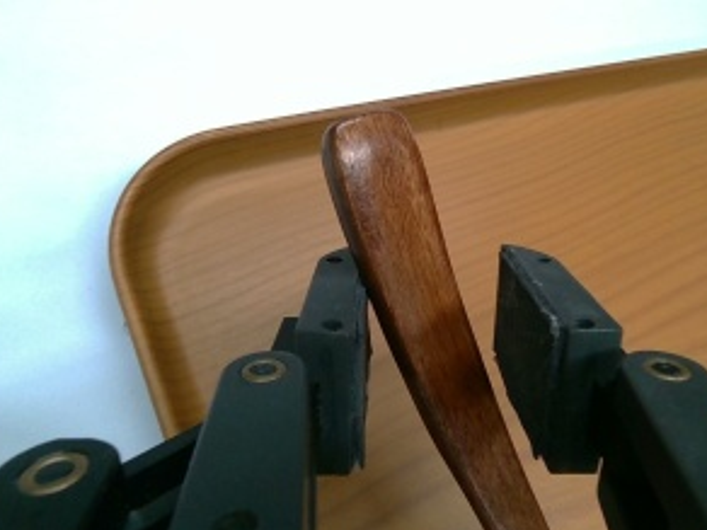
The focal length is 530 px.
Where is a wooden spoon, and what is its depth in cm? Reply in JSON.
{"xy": [420, 327], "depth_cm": 8.9}
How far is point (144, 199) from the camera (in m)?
0.123
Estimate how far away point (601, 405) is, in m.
0.080
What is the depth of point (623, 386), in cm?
7.2
